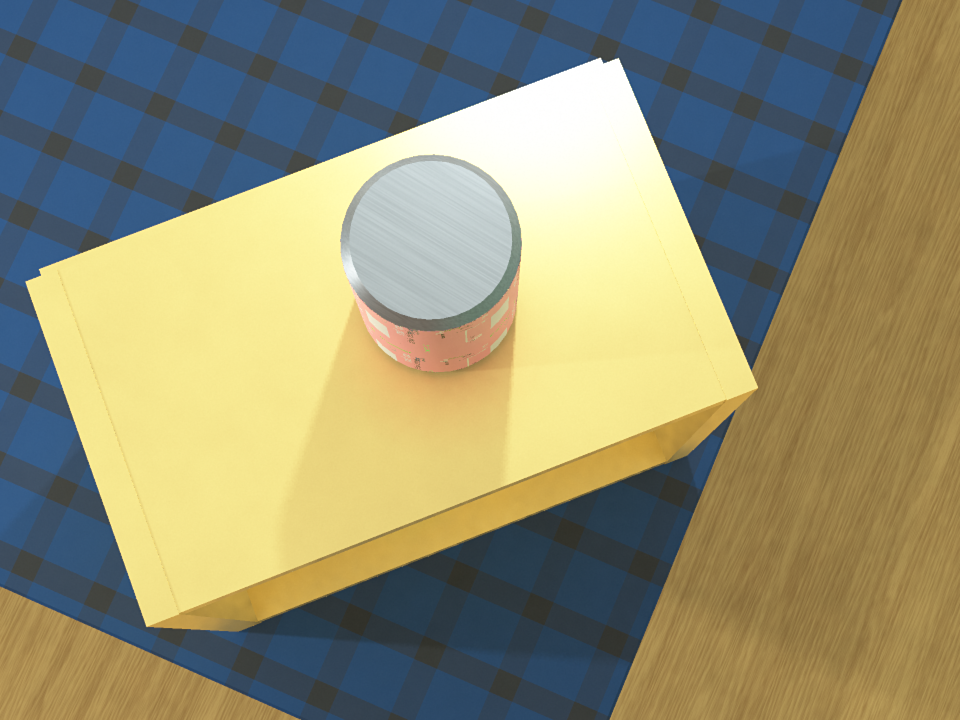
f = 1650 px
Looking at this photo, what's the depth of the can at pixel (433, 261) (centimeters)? Approximately 66.6 cm.
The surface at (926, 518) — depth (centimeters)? Approximately 187.3 cm.
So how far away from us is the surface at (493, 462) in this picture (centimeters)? Approximately 76.3 cm.
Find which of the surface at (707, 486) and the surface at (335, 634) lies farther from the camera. The surface at (707, 486).
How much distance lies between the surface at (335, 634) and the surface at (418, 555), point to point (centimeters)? Approximately 7.2 cm.
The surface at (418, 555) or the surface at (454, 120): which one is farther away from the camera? The surface at (418, 555).
